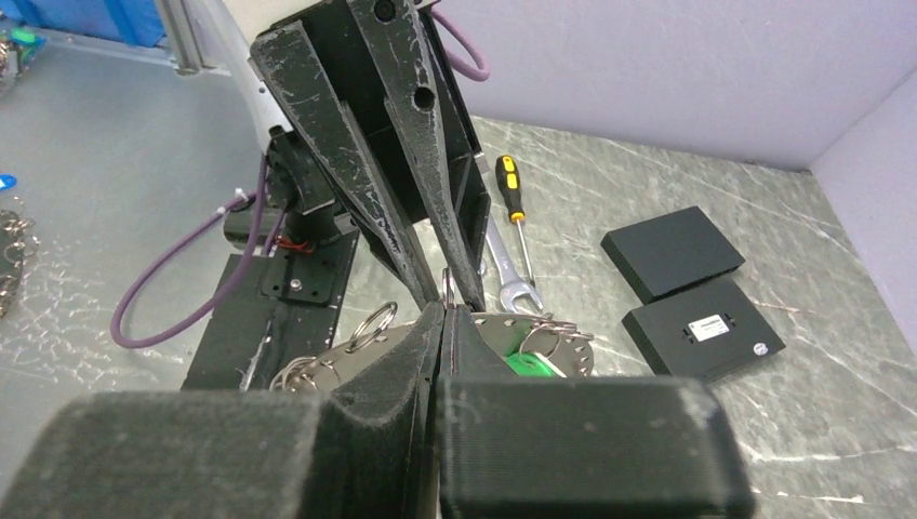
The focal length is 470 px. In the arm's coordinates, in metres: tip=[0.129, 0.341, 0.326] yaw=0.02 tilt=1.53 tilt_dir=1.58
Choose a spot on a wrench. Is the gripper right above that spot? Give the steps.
Wrench: at (506, 265)
Going straight down, the gripper lands at: (400, 503)
Gap right in the image ≈ 0.102 m
Gap up in the image ≈ 0.254 m
Image right, in the arm's axes = (cos(yaw), sin(yaw)) = (cos(0.02), sin(0.02)) = (1.000, 0.020)
Image up, in the arm's axes = (-sin(yaw), cos(yaw)) = (-0.020, 1.000)
Move = gap right × image right + gap up × image up = 0.102 × (1.000, 0.020) + 0.254 × (-0.020, 1.000) = (0.097, 0.256) m
Target = tip + move = (0.129, 0.341) + (0.097, 0.256) = (0.226, 0.597) m
Length of the move = √(0.097² + 0.256²) = 0.274 m
Lined up (within 0.02 m)? 0.274 ≥ 0.02, so no
